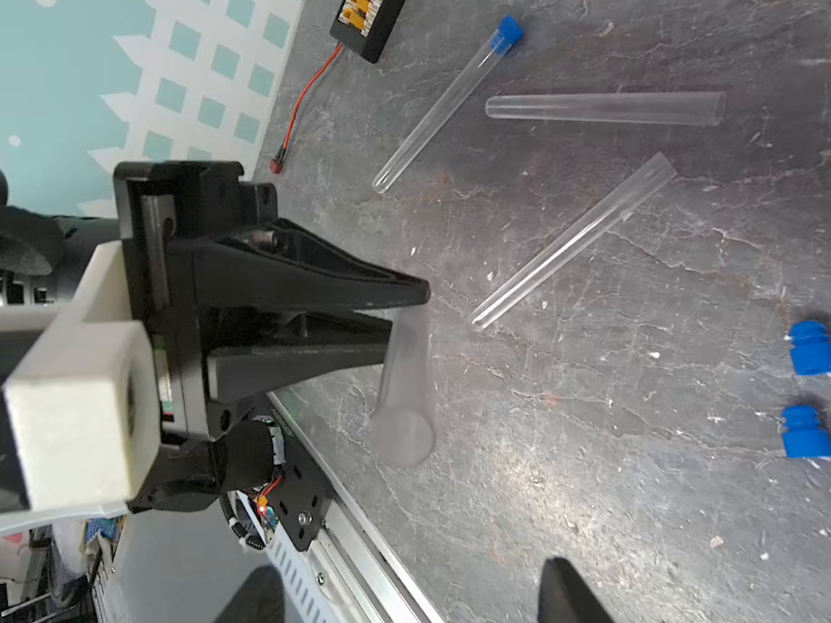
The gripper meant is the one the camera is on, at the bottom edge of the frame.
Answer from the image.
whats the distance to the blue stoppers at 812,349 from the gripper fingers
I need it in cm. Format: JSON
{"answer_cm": 21.1}
